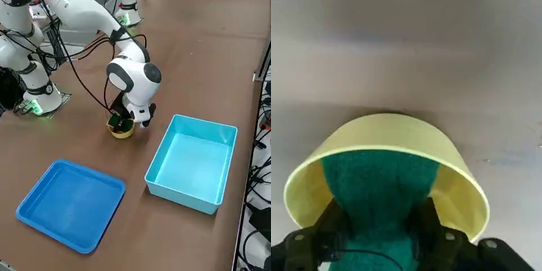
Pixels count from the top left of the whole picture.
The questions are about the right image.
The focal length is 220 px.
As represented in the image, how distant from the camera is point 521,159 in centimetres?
15.4

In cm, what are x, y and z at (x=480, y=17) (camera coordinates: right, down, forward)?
(3.3, -5.3, 9.9)

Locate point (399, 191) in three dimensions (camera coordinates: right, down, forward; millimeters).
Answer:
(-4, 31, 119)

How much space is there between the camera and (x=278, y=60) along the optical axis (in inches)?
4.41

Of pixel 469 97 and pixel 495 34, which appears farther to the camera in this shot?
pixel 469 97

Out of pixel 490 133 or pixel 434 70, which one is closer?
pixel 434 70

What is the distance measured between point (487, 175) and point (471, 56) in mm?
94

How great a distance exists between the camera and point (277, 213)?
0.683 feet

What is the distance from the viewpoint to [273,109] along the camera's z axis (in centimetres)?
13.2

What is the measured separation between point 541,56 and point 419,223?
104 mm

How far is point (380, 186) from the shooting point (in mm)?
117

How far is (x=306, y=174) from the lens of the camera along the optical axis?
12.4 centimetres

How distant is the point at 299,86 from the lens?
0.399ft

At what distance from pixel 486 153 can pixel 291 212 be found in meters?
0.13

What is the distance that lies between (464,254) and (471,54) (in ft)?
0.31

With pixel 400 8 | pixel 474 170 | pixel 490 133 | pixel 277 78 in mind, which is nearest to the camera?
pixel 400 8

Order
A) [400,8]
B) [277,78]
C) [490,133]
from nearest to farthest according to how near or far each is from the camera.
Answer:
1. [400,8]
2. [277,78]
3. [490,133]

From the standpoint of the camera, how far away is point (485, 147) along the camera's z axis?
0.15 m

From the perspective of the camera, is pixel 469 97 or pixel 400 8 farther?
pixel 469 97

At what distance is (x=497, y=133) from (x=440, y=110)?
0.136 feet

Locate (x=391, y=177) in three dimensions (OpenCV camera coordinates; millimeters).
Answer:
(-8, 23, 117)

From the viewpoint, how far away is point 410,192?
0.12m

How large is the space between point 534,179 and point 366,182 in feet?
0.42
